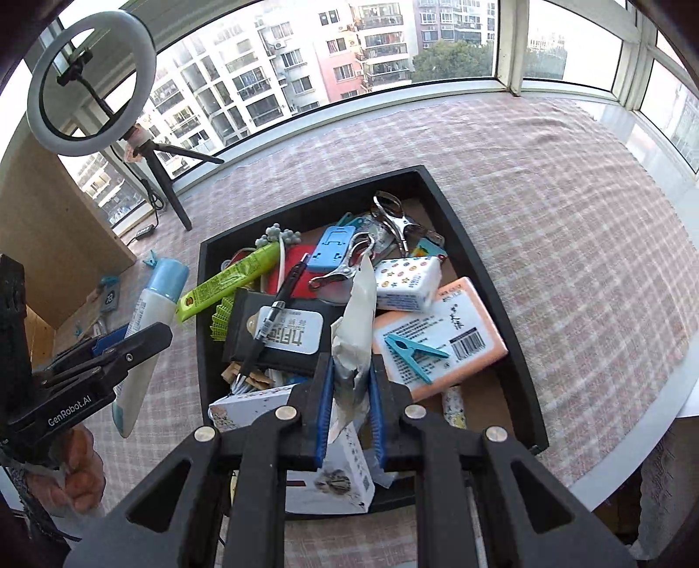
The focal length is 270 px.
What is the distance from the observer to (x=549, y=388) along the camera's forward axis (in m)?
0.219

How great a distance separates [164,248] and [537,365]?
61.5 cm

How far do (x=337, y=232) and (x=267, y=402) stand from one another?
20.5 cm

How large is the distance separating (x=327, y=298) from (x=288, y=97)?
45.0 centimetres

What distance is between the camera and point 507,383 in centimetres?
21.6

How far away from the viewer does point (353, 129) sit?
450mm

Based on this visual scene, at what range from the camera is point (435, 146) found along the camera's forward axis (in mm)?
391

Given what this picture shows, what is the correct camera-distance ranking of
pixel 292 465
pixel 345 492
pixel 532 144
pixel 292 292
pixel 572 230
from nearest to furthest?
pixel 292 465
pixel 345 492
pixel 292 292
pixel 572 230
pixel 532 144

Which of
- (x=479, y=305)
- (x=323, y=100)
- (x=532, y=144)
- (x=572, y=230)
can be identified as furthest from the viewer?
(x=323, y=100)

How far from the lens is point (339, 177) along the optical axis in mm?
395

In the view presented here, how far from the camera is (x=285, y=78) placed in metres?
0.392

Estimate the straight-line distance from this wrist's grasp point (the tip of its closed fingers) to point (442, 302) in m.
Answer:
0.135

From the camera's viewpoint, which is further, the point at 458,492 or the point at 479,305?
the point at 479,305

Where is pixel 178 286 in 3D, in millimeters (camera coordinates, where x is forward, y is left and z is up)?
(169, 126, 3)

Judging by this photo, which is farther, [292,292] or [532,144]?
[532,144]

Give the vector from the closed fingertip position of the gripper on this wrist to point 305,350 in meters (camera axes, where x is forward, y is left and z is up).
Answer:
(0.106, 0.042, -0.017)

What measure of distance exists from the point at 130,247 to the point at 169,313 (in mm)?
509

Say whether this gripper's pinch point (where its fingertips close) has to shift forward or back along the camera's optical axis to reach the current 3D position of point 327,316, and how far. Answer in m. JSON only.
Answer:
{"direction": "forward", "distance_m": 0.114}

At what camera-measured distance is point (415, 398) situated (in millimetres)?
207

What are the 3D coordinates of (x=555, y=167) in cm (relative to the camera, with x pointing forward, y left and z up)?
(33.3, -35.9, 21.7)

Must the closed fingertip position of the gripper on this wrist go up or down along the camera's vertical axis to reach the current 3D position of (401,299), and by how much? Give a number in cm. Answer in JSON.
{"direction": "up", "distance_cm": 2.9}

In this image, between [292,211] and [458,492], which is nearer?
[458,492]

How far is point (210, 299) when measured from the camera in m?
0.275

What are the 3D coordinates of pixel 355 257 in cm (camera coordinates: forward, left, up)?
(26.9, -0.5, 3.3)

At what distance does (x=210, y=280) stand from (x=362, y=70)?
494mm

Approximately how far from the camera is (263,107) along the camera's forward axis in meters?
0.433

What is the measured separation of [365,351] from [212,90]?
552 mm
